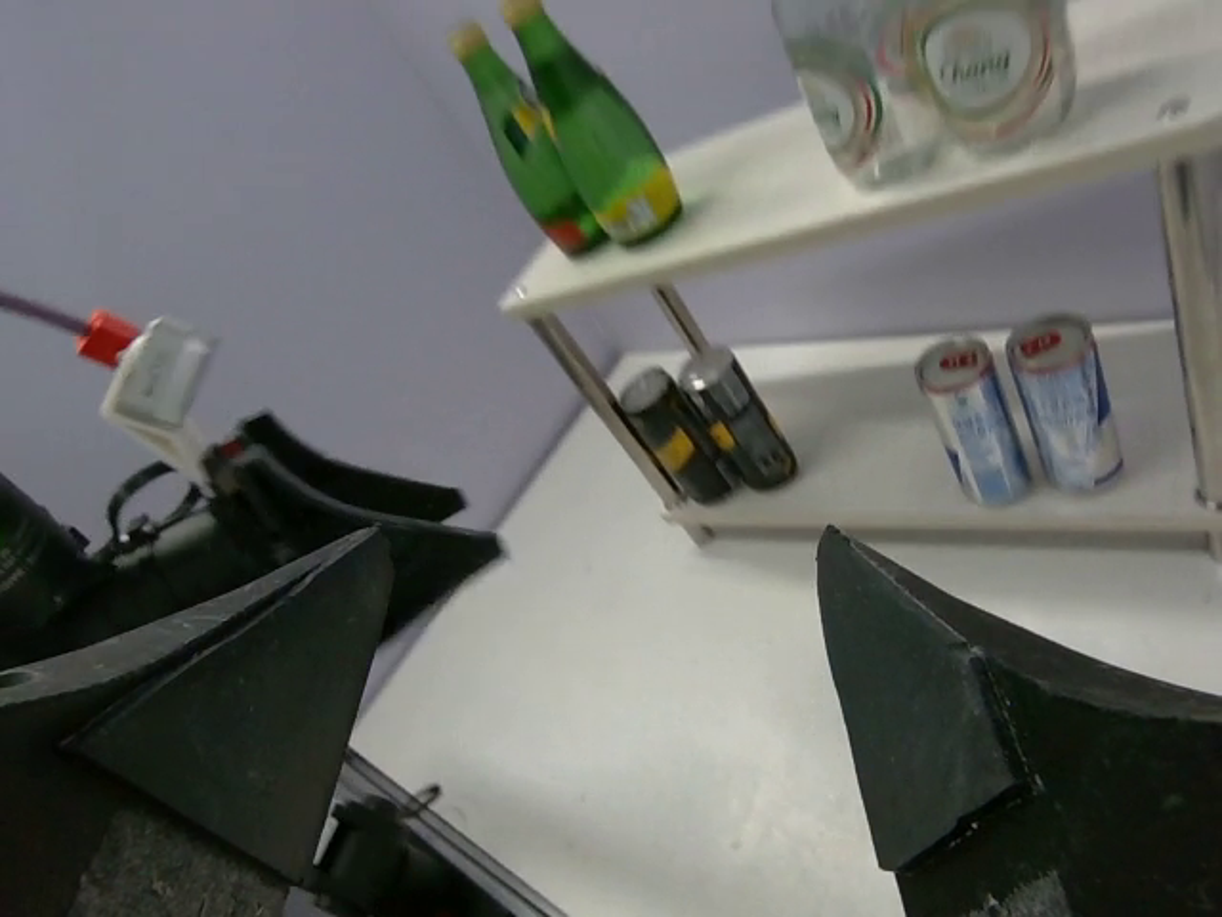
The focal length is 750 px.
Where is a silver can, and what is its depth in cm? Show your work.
Location: (957, 371)
Opposite edges: (942, 436), (1007, 410)
Apparent size = √((1007 − 942)² + (436 − 410)²) = 70 px
Actual size ≈ 4.7 cm
Depth = focal length × actual size ÷ apparent size = 750 × 4.7 ÷ 70 = 50.4 cm
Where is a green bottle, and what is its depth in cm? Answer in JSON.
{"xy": [516, 119], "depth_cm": 55.2}
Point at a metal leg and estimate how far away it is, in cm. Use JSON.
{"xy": [1190, 182], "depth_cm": 35.3}
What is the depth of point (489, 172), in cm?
105.2
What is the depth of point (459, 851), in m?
0.703
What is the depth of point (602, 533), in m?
0.932
